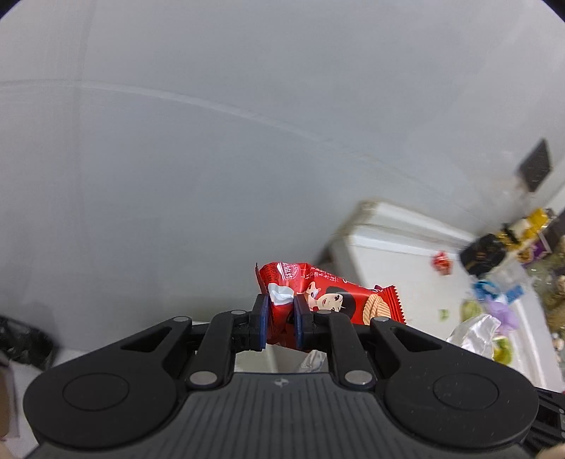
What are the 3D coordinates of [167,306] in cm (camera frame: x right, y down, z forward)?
(-19.1, 11.5, 39.4)

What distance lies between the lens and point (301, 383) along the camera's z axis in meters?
0.06

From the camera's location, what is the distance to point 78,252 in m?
0.24

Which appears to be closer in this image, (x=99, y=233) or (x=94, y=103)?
(x=94, y=103)

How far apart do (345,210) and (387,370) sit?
9.67 inches

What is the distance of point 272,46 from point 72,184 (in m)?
0.20

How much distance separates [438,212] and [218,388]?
1.357ft

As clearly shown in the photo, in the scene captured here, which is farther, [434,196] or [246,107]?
[434,196]

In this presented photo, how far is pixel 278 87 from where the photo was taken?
165mm

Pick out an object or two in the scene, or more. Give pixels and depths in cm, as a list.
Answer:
- red snack wrapper [332,300]: 15.3 cm

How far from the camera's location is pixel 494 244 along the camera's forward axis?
423 mm

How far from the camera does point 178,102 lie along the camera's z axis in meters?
0.15

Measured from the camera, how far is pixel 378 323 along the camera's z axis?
0.09 meters

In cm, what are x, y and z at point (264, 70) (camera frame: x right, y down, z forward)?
(-1.2, -11.5, 15.2)

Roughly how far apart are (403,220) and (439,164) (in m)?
0.09

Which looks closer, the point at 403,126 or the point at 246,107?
the point at 246,107

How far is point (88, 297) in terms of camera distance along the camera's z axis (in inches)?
12.84

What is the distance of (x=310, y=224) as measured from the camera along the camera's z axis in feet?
0.99
